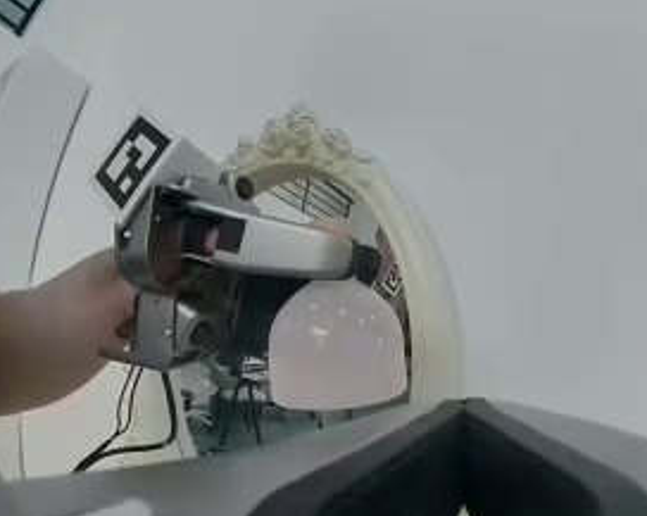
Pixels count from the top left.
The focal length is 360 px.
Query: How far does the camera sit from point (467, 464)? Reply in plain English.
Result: Point (467, 464) has a depth from the camera of 95 millimeters.
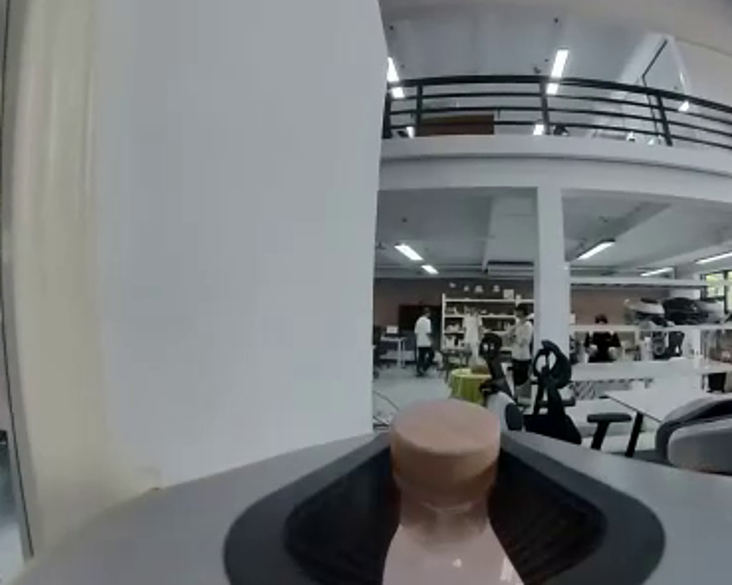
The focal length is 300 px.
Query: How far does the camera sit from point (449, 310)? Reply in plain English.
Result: Point (449, 310) has a depth from the camera of 5325 millimeters.
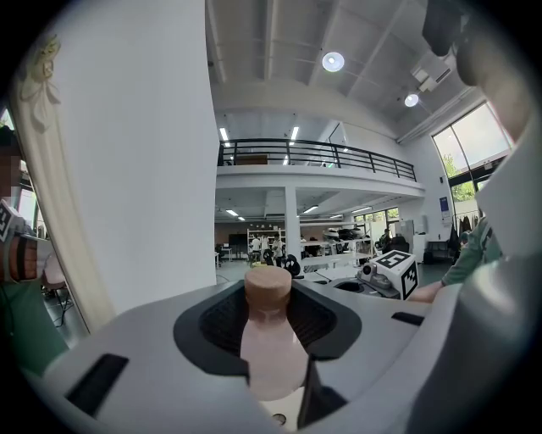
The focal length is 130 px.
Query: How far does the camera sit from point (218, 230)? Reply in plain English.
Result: Point (218, 230) has a depth from the camera of 5364 millimeters.
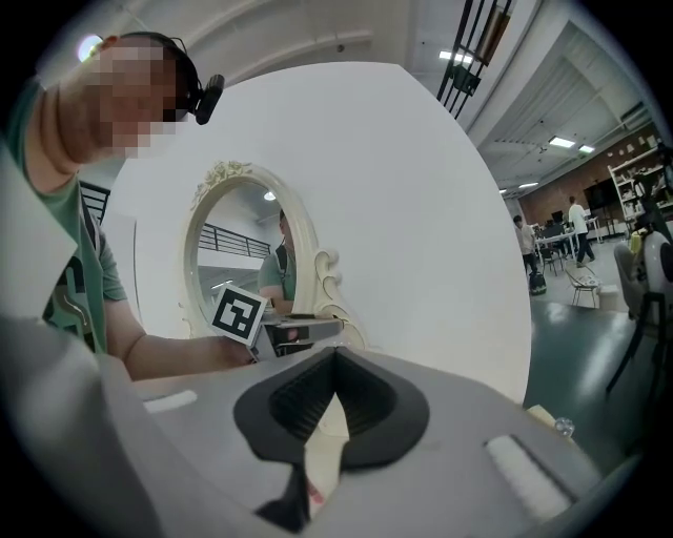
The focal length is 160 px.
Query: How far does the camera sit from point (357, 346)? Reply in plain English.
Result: Point (357, 346) has a depth from the camera of 364 millimeters.
